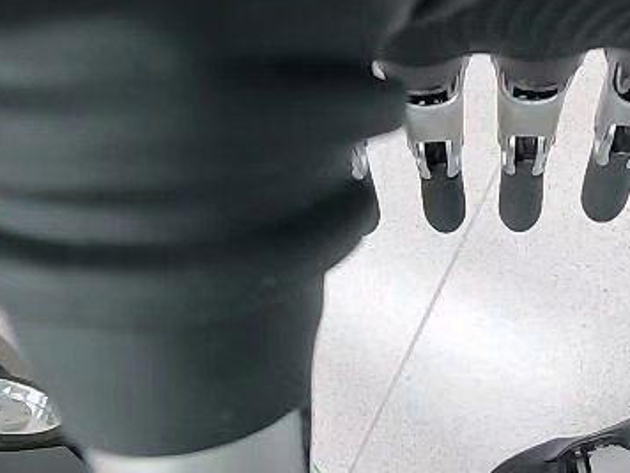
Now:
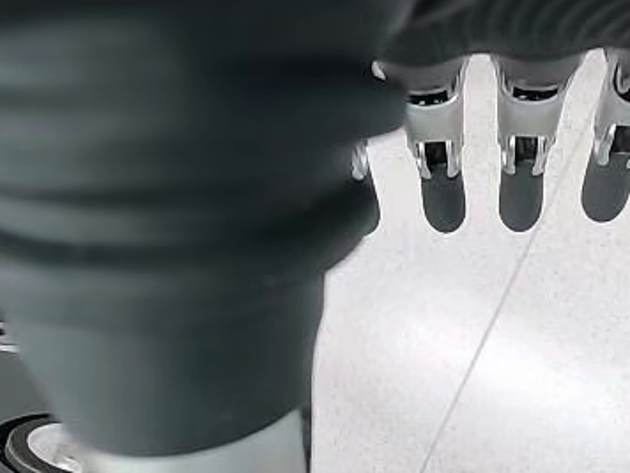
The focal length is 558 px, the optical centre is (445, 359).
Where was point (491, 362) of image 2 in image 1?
[447, 310]
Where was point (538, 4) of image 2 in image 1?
on the gripper
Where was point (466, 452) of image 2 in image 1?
[421, 402]
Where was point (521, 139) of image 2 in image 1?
on the gripper
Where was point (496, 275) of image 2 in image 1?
hidden
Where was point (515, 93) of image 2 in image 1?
on the gripper
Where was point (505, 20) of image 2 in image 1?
on the gripper
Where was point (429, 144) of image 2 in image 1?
on the gripper
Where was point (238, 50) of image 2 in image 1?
on the gripper
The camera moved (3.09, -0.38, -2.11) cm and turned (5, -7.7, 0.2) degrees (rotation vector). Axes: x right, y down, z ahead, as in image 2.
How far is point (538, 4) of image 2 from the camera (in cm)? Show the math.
Match in image 1: it moves with the camera, so can't triangulate
Depth by eye ≈ 8.0 cm
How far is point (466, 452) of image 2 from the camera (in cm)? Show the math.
Match in image 1: (421, 402)
Lens distortion: small
With the camera's turn undone = (421, 402) rotated by (-5, 7.7, -0.2) degrees = (497, 452)
Shift in x = 497 − 466 = 31 px
Pixels from centre = 497 − 445 = 52 px
Depth = (focal length × move right − pixels from centre × move ahead) ÷ shift = (558 × 3.09 − 52 × (-2.11)) ÷ 31 = (1724.22 − (-109.72)) ÷ 31 = 1833.94 ÷ 31 = 59.2 cm
